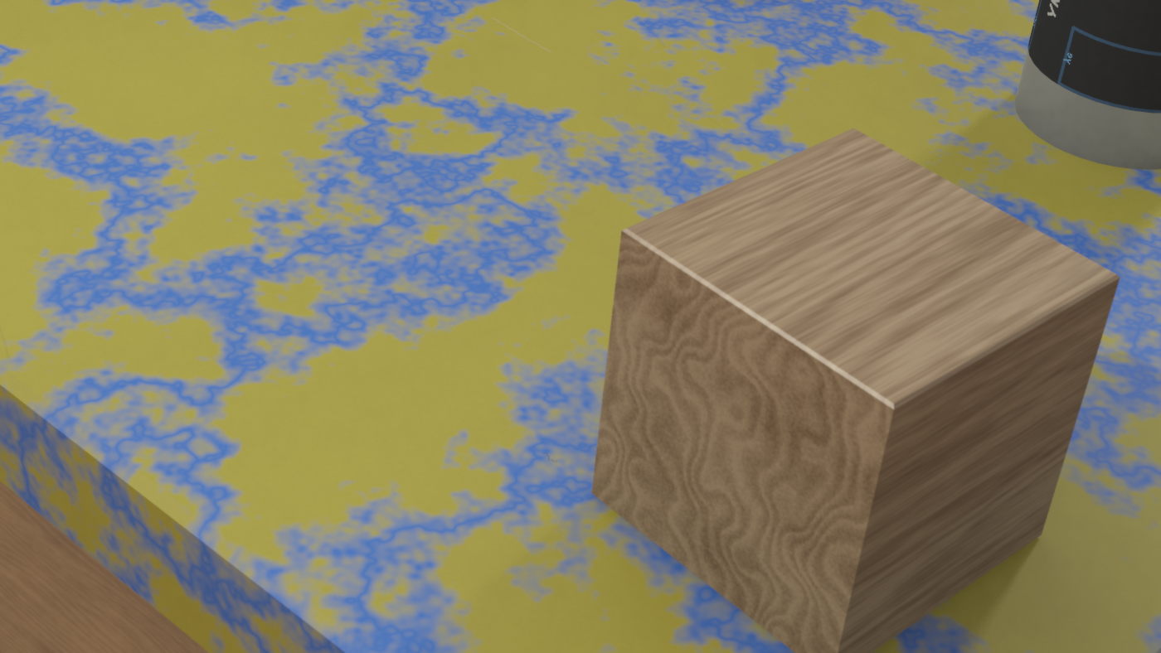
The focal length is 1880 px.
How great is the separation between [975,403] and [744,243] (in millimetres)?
43

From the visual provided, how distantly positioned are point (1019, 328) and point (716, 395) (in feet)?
0.154

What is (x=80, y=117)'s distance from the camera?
0.415 m

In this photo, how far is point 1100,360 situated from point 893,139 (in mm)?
87

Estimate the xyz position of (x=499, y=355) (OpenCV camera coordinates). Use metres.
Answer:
(-0.015, 0.006, 0.357)

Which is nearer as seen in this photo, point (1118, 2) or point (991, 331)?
point (991, 331)

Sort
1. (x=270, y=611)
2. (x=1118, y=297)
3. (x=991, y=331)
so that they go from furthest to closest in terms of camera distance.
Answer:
1. (x=1118, y=297)
2. (x=270, y=611)
3. (x=991, y=331)

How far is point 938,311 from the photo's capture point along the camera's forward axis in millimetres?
283

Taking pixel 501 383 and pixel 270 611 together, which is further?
pixel 501 383

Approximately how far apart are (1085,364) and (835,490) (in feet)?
0.175

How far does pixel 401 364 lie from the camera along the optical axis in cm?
35.3

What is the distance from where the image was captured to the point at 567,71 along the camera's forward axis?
451mm

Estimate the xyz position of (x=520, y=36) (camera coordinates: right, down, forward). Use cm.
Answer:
(-1.5, -7.2, 46.4)

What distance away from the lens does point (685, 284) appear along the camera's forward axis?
0.288 meters

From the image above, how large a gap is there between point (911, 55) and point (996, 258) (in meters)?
0.187

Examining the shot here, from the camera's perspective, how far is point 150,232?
38.1cm

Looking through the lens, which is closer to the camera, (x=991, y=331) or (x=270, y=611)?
(x=991, y=331)

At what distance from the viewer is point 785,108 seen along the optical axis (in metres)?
0.445

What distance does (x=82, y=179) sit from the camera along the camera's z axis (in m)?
0.395

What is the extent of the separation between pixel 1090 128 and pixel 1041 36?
2.5 cm

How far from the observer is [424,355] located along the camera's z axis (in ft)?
1.166

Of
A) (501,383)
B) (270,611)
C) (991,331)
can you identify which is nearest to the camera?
(991,331)

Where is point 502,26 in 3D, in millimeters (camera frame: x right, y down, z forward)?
(-19, -75, 467)
